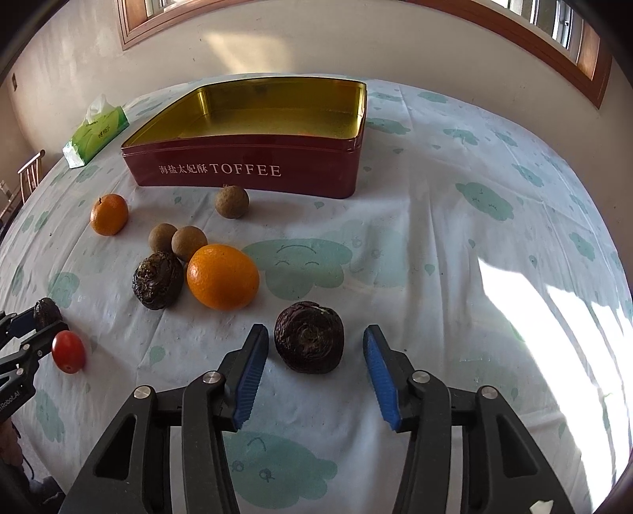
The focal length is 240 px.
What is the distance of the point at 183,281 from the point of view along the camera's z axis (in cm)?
13.7

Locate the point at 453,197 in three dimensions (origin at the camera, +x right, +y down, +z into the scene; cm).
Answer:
(12.4, -6.3, 18.5)

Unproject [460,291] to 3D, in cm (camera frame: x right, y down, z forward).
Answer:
(9.5, 1.5, 13.8)

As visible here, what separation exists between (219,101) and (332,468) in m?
0.412

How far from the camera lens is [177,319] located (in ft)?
0.423

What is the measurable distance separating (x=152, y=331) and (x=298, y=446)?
0.108m

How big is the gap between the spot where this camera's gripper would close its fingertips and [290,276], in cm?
3.9

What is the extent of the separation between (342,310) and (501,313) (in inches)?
4.45

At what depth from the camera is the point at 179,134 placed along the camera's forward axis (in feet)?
0.828

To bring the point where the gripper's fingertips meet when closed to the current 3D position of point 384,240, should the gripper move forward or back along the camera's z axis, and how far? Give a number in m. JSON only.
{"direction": "forward", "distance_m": 0.028}

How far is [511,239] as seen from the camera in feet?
0.537

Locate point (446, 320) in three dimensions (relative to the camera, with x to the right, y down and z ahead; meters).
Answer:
(0.078, 0.031, 0.128)

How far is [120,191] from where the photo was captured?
200 mm

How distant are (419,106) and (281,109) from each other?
225 millimetres

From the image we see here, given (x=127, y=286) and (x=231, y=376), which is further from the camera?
(x=127, y=286)

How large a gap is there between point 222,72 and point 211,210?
25.88 inches

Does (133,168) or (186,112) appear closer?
(133,168)

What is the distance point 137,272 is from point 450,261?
0.676ft

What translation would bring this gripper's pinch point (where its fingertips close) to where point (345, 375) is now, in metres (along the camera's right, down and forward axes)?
(0.014, 0.018, -0.015)

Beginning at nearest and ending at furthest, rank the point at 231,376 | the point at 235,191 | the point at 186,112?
the point at 231,376, the point at 235,191, the point at 186,112

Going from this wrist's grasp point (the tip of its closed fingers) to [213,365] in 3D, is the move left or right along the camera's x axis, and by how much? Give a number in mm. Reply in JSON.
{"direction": "left", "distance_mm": 56}

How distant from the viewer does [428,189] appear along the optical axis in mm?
188

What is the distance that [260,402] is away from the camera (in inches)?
4.22

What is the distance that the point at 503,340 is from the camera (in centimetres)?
11.9

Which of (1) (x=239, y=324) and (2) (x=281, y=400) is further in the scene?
(1) (x=239, y=324)

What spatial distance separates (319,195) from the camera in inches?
7.11

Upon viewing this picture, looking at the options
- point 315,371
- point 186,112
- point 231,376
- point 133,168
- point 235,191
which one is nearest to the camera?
point 231,376
